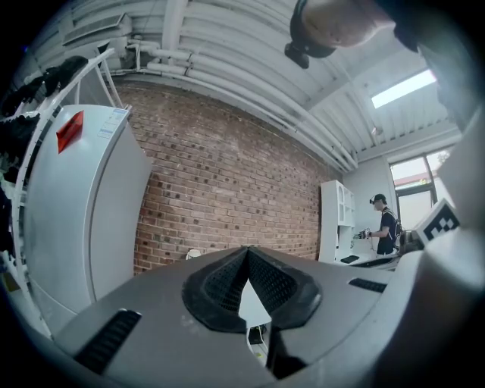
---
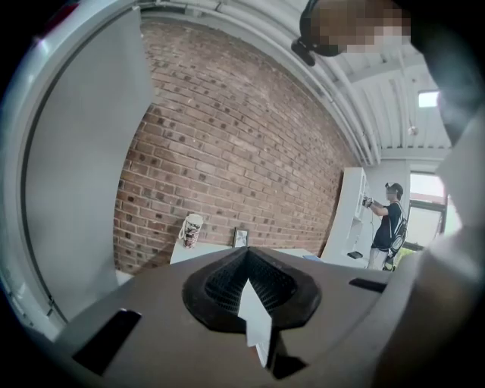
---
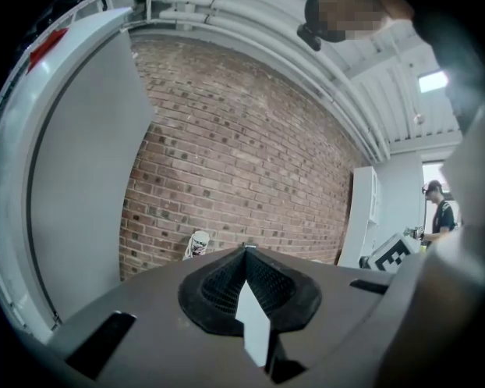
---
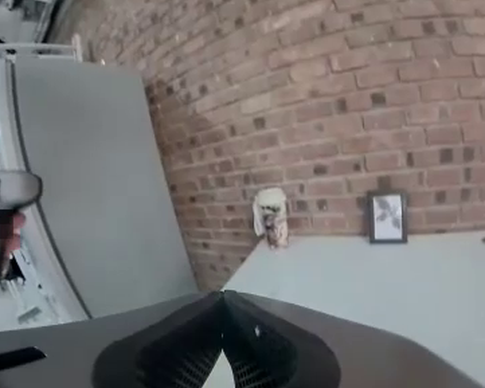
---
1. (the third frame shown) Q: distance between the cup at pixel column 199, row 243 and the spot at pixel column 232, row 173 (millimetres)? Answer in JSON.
{"estimate_mm": 434}
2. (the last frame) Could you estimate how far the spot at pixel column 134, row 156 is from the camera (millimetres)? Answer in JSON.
{"estimate_mm": 665}
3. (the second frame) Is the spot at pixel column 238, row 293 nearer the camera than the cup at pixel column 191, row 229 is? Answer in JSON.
{"estimate": true}
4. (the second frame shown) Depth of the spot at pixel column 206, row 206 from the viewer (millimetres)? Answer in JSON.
{"estimate_mm": 662}
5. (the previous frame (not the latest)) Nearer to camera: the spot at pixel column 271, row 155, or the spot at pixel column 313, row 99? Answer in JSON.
{"estimate": "spot at pixel column 271, row 155"}
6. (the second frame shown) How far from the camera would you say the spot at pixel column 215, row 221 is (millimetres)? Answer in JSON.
{"estimate_mm": 693}
